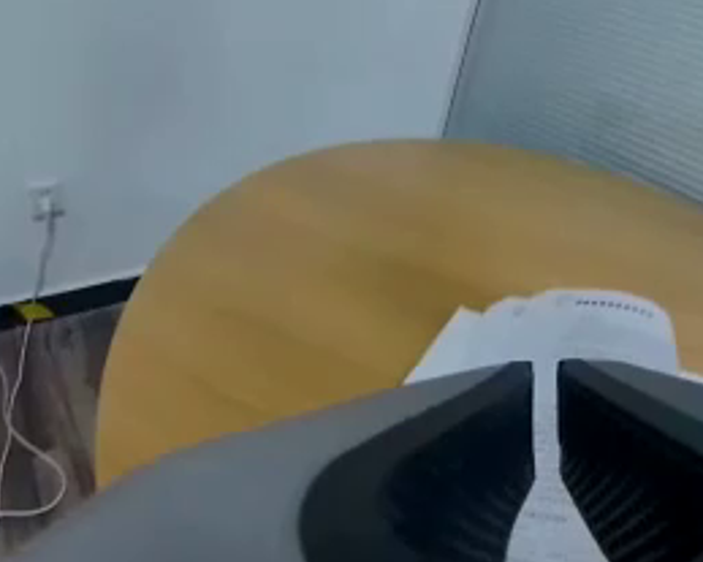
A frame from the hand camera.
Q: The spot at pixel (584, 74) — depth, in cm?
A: The spot at pixel (584, 74) sits 82.3 centimetres from the camera.
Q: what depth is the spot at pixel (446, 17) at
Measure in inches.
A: The spot at pixel (446, 17) appears at a camera distance of 45.7 inches.
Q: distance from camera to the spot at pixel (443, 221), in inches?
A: The estimated depth of the spot at pixel (443, 221) from the camera is 19.9 inches.
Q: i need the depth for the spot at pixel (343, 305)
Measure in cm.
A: Seen from the camera, the spot at pixel (343, 305) lies at a depth of 37.4 centimetres.
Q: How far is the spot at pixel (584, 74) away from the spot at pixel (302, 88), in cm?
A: The segment joining the spot at pixel (584, 74) and the spot at pixel (302, 88) has a length of 86.1 centimetres.
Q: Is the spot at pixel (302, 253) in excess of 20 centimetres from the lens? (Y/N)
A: Y
